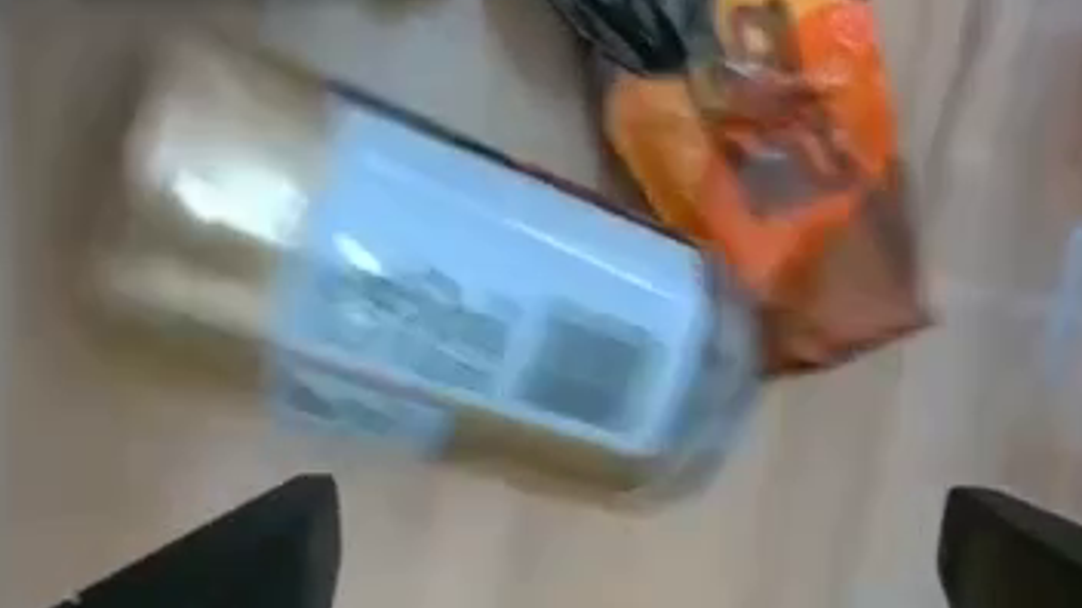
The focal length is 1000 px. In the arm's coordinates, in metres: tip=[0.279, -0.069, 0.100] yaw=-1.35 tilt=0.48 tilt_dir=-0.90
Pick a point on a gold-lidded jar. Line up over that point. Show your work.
Gold-lidded jar: at (416, 336)
Where the gripper would land: (459, 417)
Gap right in the picture ≈ -0.008 m
Gap up in the picture ≈ 0.014 m
Picture right, in the arm's axes = (cos(yaw), sin(yaw)) = (cos(-1.35), sin(-1.35)) = (0.219, -0.976)
Picture up, in the arm's axes = (-sin(yaw), cos(yaw)) = (0.976, 0.219)
Move = gap right × picture right + gap up × picture up = -0.008 × (0.219, -0.976) + 0.014 × (0.976, 0.219) = (0.012, 0.011) m
Goal = tip + move = (0.279, -0.069) + (0.012, 0.011) = (0.291, -0.058) m
Distance to move = √(0.012² + 0.011²) = 0.016 m
Already lined up (within 0.02 m)? 0.016 < 0.02, so yes
